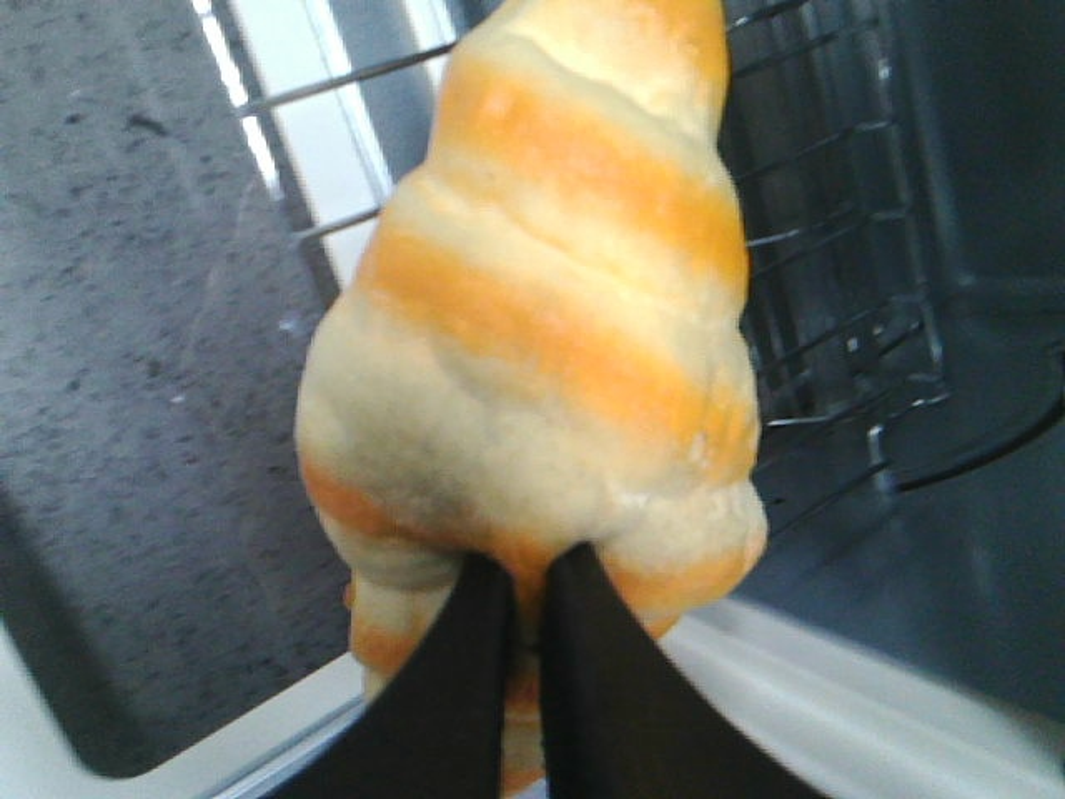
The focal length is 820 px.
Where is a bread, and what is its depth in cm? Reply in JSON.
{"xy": [549, 300], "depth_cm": 10.4}
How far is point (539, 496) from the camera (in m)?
0.102
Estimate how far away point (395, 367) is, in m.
0.106
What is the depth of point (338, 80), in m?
0.195
